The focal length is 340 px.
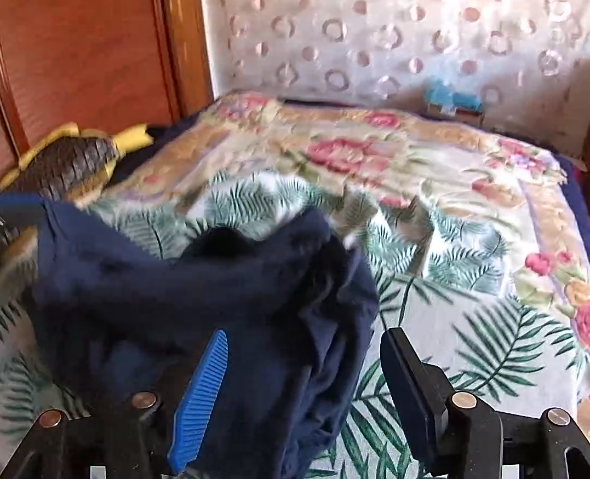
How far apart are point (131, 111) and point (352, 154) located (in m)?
0.818

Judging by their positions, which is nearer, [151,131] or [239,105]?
[151,131]

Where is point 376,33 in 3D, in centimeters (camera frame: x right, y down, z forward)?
(44.1, -114.8, 157.8)

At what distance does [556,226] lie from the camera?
700 millimetres

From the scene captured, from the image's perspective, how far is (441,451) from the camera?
0.062 metres

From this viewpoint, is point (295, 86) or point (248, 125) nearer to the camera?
point (248, 125)

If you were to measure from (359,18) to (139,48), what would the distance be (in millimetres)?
1189

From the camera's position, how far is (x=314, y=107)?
133.6 centimetres

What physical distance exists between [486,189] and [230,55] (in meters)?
1.877

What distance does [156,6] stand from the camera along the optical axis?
988mm

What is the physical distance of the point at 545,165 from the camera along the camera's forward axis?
93.6 centimetres

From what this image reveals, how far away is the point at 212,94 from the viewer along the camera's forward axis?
2.135 m

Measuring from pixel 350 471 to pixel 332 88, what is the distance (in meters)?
2.054

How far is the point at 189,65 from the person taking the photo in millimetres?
1911

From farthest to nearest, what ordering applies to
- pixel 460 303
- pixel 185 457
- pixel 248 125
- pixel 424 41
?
1. pixel 424 41
2. pixel 248 125
3. pixel 460 303
4. pixel 185 457

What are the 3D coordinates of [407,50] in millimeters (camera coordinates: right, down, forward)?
(610, -1045, 1573)

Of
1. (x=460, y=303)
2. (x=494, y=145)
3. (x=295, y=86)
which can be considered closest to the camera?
(x=460, y=303)

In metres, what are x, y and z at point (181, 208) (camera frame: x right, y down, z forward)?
(-0.274, -0.075, 0.781)

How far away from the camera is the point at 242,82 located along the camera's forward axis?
211.8cm

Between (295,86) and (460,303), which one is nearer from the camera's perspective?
(460,303)

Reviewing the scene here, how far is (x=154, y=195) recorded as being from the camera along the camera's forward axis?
85.0 cm

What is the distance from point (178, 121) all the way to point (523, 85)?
5.637ft

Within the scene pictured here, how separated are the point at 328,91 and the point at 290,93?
26.2 cm
